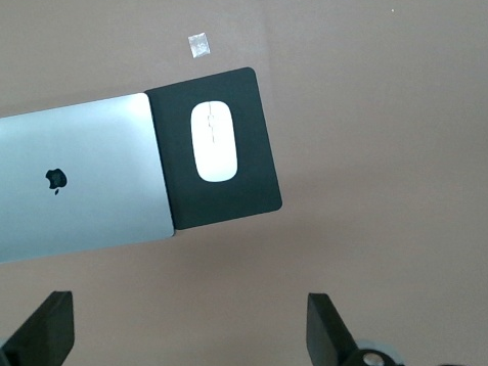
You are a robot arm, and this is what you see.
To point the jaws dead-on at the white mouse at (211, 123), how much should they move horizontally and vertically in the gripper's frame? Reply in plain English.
To line the gripper up with the white mouse at (211, 123), it should move 0.1 inches to the right and 2.7 inches up.

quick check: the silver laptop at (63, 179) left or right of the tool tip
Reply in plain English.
Aligning the TCP with the silver laptop at (63, 179) requires a shift to the left.

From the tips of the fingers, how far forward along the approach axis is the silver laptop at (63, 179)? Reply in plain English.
To be level with the silver laptop at (63, 179), the gripper must still advance 15.7 inches.

